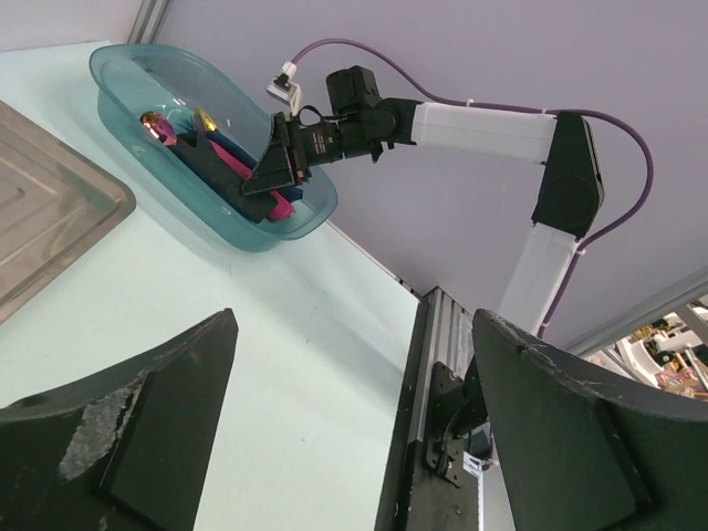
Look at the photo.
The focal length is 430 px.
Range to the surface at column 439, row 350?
76.3 cm
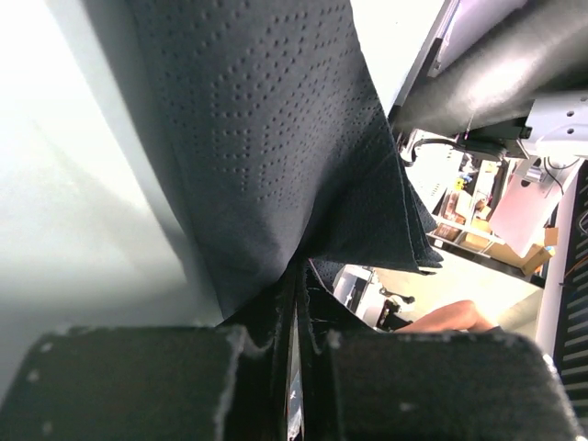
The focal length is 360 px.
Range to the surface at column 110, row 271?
7.5 cm
